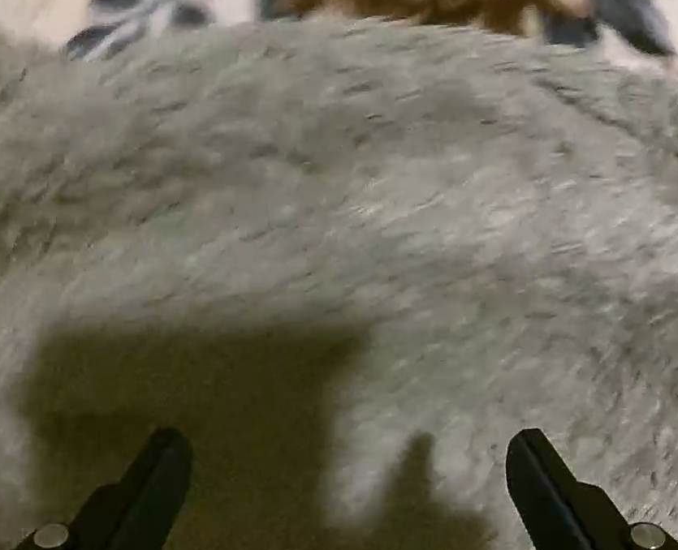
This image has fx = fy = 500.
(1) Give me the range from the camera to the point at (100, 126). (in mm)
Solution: Around 161 mm.
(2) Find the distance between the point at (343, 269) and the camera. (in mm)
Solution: The point at (343, 269) sits about 154 mm away.
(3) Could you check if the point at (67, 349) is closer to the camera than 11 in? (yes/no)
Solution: Yes.
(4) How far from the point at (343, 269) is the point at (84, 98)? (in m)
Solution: Around 0.120 m.
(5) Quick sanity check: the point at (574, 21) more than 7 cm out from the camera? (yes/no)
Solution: Yes.
